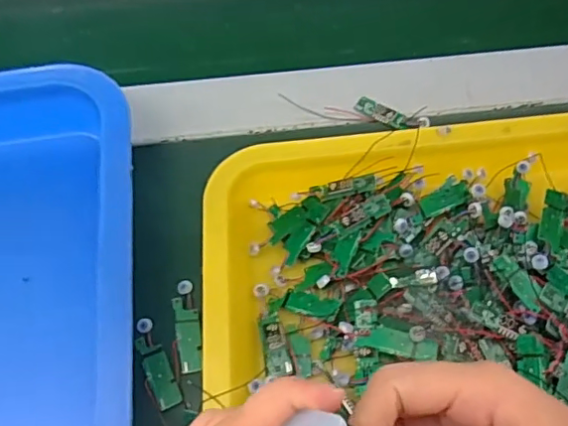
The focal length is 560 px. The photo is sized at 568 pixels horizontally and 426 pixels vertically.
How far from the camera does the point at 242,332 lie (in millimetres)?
300

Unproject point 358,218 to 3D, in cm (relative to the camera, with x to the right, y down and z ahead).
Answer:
(4.3, 0.3, 31.9)

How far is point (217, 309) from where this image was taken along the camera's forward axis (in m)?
0.298

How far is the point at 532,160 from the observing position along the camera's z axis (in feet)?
1.066

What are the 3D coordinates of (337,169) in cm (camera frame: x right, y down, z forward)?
(3.2, -2.7, 34.1)

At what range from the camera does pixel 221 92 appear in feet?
1.272

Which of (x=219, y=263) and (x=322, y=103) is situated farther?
(x=322, y=103)

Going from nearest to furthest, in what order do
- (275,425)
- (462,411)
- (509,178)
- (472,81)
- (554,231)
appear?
1. (275,425)
2. (462,411)
3. (554,231)
4. (509,178)
5. (472,81)

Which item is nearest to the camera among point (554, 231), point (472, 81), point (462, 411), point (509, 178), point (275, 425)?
point (275, 425)

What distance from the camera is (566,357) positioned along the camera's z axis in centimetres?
25.3

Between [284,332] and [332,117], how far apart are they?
14.9 cm

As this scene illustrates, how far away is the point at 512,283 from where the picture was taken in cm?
28.3

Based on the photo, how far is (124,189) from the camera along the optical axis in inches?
12.75

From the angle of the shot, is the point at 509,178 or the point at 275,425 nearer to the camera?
the point at 275,425

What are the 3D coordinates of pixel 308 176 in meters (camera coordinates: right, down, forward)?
(0.015, -0.022, 0.343)

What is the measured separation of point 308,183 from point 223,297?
90 mm

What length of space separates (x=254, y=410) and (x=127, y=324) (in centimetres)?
14.2

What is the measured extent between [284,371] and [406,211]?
0.378ft

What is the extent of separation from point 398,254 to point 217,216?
0.342 feet

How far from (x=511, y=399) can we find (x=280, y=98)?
0.254 metres

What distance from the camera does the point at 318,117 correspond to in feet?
1.239

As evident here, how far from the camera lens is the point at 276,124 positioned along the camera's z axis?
379mm

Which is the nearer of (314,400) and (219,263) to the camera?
(314,400)
